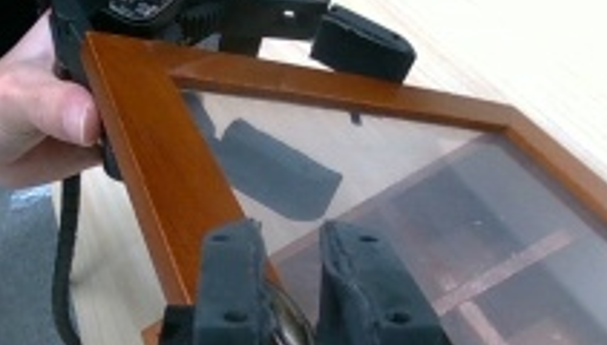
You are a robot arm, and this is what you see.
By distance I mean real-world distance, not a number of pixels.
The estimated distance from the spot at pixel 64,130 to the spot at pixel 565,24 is 32.0 cm.
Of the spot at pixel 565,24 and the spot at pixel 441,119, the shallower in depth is the spot at pixel 441,119.
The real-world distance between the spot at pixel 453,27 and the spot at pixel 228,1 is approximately 23.7 cm.
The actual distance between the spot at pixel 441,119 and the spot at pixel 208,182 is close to 13.3 cm.
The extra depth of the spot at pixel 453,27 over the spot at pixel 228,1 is 19.7 cm.
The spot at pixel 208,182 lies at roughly 17.3 cm from the camera.
